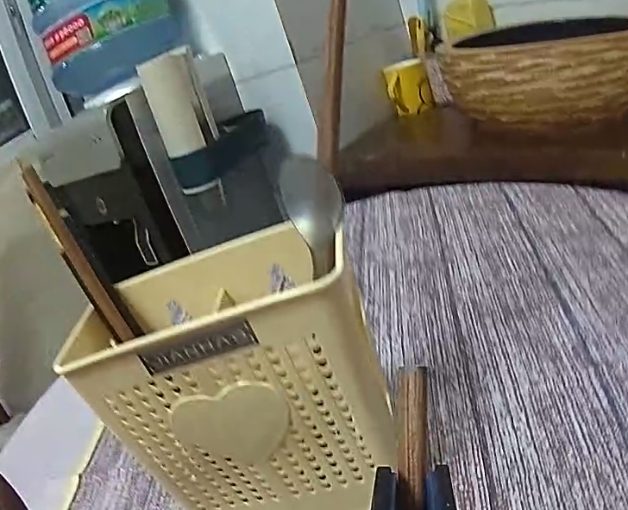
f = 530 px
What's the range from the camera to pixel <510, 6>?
Around 0.98 metres
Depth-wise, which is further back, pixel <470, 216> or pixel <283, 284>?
Pixel <470, 216>
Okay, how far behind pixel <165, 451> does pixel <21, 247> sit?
Around 0.75 metres
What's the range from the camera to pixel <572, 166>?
Around 0.63 metres
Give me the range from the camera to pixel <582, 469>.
Around 0.24 metres
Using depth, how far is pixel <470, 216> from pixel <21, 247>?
Around 0.90 metres
